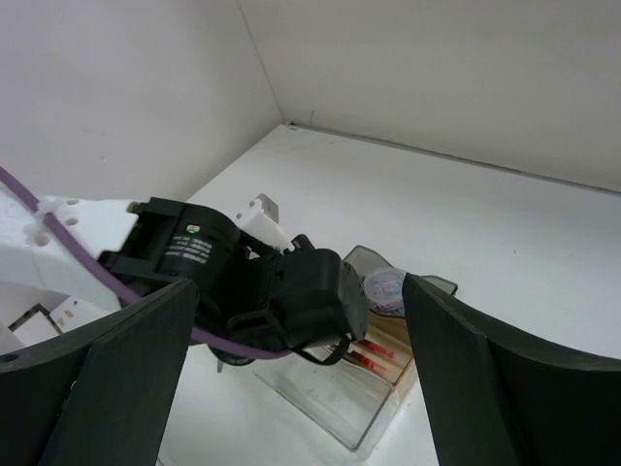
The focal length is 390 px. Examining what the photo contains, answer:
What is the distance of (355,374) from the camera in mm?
500

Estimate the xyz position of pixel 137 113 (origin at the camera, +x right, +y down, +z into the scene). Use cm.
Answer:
(-36.4, -25.5, 79.2)

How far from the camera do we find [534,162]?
0.672m

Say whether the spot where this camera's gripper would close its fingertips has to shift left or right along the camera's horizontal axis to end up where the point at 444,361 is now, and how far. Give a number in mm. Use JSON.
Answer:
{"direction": "right", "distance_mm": 41}

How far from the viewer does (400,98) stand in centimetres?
76.9

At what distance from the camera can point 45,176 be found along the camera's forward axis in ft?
2.310

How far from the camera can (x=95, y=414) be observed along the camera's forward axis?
8.1 centimetres

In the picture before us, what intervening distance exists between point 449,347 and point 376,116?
80.6cm

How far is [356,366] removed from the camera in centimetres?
50.4

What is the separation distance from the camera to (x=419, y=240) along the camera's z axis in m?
0.633

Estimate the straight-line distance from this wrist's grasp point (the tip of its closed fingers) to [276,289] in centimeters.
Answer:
11.3

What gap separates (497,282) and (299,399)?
320 mm

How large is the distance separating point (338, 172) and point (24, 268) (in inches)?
25.35

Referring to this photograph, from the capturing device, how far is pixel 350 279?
27.8 cm

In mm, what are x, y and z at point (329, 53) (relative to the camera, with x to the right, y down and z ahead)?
(36, -386, 810)

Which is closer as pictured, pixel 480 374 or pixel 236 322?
pixel 480 374

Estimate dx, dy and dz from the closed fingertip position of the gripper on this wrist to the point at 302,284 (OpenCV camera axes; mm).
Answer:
(-1, 14, 107)

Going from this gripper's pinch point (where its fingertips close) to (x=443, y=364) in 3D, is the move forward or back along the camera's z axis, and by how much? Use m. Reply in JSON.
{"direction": "back", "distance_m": 0.046}

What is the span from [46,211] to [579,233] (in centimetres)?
65.1

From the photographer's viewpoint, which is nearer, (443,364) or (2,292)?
(443,364)

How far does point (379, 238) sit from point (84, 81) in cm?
61.5

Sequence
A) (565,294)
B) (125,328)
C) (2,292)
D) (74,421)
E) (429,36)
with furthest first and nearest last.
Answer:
(2,292) → (429,36) → (565,294) → (125,328) → (74,421)

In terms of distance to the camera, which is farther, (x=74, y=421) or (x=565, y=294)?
(x=565, y=294)

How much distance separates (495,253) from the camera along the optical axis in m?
0.577

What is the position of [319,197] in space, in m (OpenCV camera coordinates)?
(0.015, -0.077, 0.776)

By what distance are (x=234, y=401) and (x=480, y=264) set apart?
0.406m

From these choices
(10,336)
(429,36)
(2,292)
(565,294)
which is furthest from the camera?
(2,292)
